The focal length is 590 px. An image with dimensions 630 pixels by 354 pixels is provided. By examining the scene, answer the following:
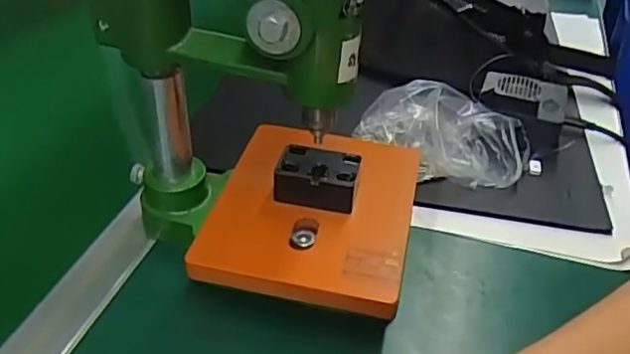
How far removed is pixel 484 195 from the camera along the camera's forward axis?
484 mm

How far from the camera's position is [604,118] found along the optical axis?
60.2 centimetres

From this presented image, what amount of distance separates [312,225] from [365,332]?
0.253 ft

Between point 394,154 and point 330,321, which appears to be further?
point 394,154

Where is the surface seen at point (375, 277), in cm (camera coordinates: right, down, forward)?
(3.6, 6.1, 35.7)

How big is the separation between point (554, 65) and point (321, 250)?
38.9 cm

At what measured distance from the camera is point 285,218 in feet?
1.31

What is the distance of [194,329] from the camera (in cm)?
37.2

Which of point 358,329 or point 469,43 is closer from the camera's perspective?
point 358,329

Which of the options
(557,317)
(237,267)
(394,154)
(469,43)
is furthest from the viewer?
(469,43)

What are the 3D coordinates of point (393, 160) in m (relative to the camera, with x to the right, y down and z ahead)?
(0.059, -0.012, 0.451)

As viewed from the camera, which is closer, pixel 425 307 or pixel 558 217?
pixel 425 307

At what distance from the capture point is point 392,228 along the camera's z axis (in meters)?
0.39

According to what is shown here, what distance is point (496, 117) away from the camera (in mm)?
513

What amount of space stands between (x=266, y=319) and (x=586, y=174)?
0.30 meters

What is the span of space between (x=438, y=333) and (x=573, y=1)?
631mm

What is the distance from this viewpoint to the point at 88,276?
1.381 feet

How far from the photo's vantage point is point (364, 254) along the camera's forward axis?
0.37 metres

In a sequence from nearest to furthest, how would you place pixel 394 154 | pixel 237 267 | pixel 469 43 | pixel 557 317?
1. pixel 237 267
2. pixel 557 317
3. pixel 394 154
4. pixel 469 43

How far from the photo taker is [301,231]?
0.39m

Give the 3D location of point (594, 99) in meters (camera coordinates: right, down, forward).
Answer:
(0.288, -0.079, 0.610)

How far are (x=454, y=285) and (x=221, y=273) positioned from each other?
0.540ft

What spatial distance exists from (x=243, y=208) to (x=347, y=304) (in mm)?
99
